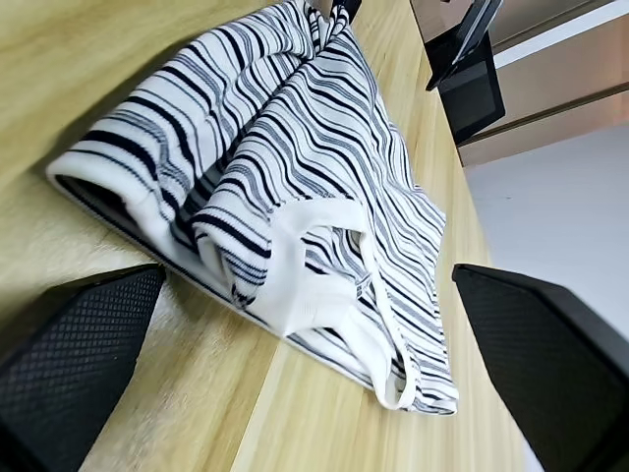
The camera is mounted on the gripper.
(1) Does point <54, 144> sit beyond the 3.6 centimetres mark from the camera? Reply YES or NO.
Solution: YES
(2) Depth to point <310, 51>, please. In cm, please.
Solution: 17.7
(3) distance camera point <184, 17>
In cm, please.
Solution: 11.8
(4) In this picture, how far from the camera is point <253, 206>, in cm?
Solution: 10.7
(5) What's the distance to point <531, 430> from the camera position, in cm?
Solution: 6.2
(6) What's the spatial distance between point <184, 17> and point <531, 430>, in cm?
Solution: 17.3
